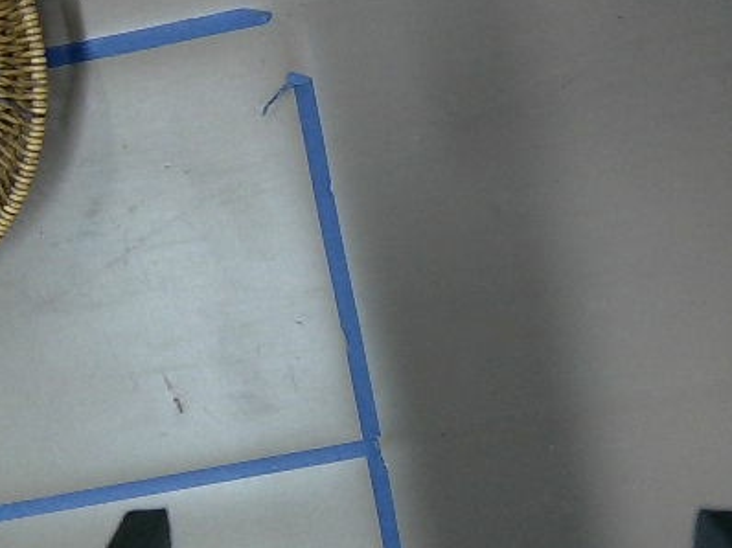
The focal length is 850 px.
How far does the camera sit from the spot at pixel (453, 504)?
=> 478 mm
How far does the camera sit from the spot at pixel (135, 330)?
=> 449 mm
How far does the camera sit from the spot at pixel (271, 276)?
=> 444 mm
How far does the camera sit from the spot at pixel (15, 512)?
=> 471 mm
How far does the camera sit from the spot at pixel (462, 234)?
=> 442 mm
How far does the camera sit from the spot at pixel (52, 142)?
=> 425 mm
